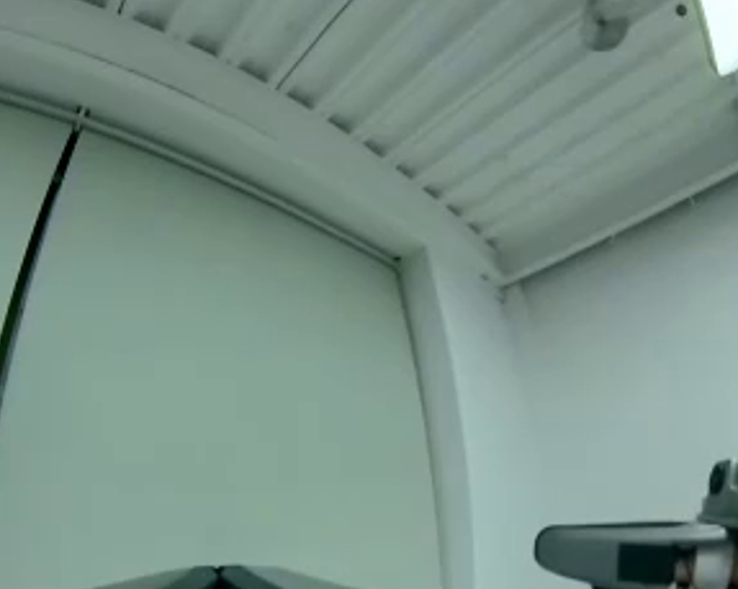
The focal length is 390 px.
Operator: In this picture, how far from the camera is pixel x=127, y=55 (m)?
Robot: 1.18 metres.
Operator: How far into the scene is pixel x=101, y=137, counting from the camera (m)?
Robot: 1.24 metres.
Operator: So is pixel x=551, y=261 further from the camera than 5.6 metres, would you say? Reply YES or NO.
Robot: NO.
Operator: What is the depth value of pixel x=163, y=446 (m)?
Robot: 0.93 metres.
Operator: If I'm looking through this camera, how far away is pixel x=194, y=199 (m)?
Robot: 1.45 metres.
